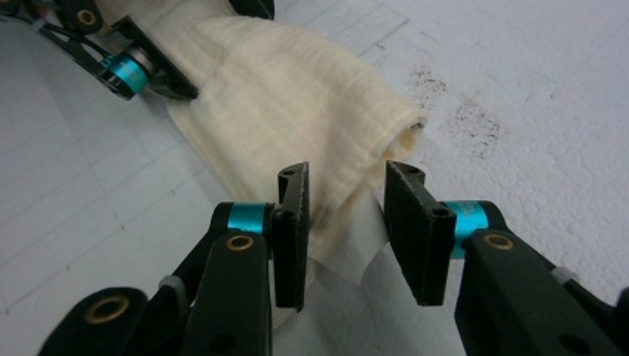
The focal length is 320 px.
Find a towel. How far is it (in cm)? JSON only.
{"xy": [294, 106], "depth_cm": 12.6}
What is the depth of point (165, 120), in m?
0.15
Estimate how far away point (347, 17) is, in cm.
17.4
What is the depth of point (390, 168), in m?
0.09
